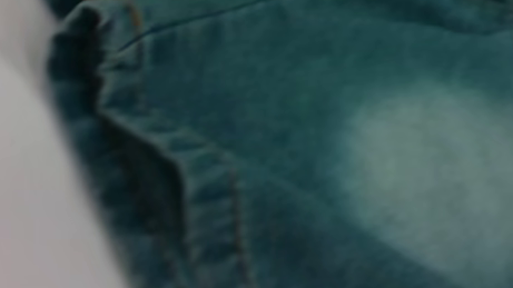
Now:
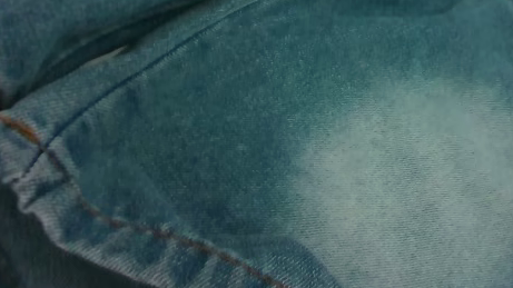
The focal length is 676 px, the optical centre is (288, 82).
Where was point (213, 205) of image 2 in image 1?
[280, 135]
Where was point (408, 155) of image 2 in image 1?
[443, 141]
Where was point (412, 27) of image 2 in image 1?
[453, 43]
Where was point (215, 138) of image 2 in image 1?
[285, 86]
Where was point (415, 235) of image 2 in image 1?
[445, 204]
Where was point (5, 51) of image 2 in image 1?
out of view
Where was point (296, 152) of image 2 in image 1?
[350, 115]
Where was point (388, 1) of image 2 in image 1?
[434, 19]
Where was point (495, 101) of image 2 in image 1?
out of view
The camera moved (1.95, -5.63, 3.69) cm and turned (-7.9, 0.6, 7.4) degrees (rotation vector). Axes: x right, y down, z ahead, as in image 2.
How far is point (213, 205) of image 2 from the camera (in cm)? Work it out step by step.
In image 1: (280, 135)
Lens distortion: small
Without the rotation = (280, 135) rotated by (7.9, -0.6, -7.4) degrees = (274, 43)
Disparity in y = 43 - 205 = -162 px
Pixels from centre = 43 - 82 = -39 px
Depth = (focal length * move down - pixels from centre * move ahead) / disparity = (676 * (-5.63) - (-39) * 3.69) / (-162) = (-3805.88 - (-143.91)) / (-162) = -3661.97 / (-162) = 22.6 cm
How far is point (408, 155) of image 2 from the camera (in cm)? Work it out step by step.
In image 1: (443, 141)
Lens distortion: small
Without the rotation = (443, 141) rotated by (7.9, -0.6, -7.4) degrees = (436, 28)
Disparity in y = 28 - 155 = -127 px
Pixels from centre = 28 - 82 = -54 px
Depth = (focal length * move down - pixels from centre * move ahead) / disparity = (676 * (-5.63) - (-54) * 3.69) / (-127) = (-3805.88 - (-199.26)) / (-127) = -3606.62 / (-127) = 28.4 cm
